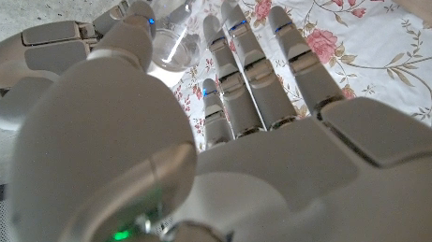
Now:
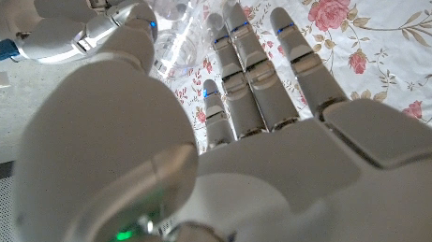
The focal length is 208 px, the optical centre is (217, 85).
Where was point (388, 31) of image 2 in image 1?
[374, 69]
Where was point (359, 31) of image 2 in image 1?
[346, 67]
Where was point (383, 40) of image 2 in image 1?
[370, 78]
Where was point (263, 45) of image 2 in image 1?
hidden
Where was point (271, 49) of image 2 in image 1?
hidden
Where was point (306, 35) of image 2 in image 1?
hidden
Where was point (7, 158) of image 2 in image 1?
out of view
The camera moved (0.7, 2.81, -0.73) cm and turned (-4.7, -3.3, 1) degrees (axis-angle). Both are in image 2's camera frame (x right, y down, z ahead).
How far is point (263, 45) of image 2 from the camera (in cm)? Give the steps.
Match in image 1: hidden, so can't triangulate
Depth by eye ≈ 60.5 cm
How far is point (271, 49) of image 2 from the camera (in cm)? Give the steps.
Match in image 1: hidden, so can't triangulate
Depth by eye ≈ 58.9 cm
